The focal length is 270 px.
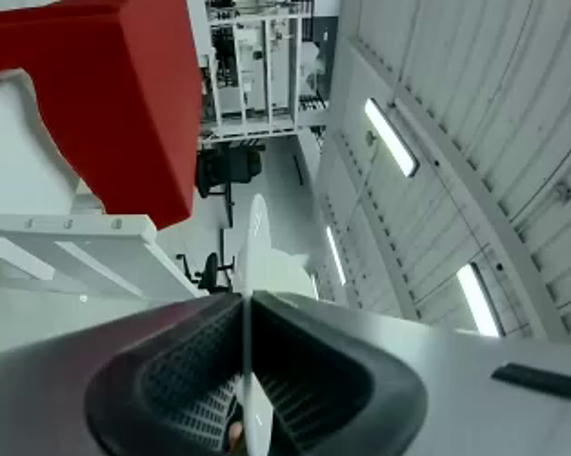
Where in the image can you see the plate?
(259, 427)

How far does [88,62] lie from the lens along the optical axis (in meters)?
0.307

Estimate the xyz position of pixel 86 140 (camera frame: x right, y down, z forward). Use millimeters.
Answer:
(-374, -151, 415)

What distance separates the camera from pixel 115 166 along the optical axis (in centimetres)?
48.0

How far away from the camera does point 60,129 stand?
381 mm

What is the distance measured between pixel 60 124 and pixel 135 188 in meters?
0.207

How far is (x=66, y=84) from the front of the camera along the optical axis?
0.321 metres

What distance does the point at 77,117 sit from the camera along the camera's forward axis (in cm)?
37.4

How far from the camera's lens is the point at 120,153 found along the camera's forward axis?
46.2cm

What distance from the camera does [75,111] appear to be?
0.365 meters

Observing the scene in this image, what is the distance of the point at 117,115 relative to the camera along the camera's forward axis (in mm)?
398

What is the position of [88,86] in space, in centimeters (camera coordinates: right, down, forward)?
(-32.4, -22.3, 33.8)
